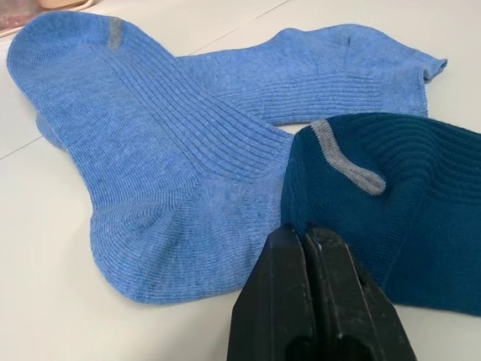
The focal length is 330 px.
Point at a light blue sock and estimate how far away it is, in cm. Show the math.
Location: (305, 76)
Edges: (197, 81), (444, 66)
Span in the image = √((444 − 197)² + (81 − 66)²) = 247 px
Physical span ≈ 14.0 cm
Depth = focal length × physical span / span in the image = 330 × 14.0 / 247 = 18.7 cm
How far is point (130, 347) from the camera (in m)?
0.10
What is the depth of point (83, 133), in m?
0.16
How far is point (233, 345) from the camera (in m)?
0.06
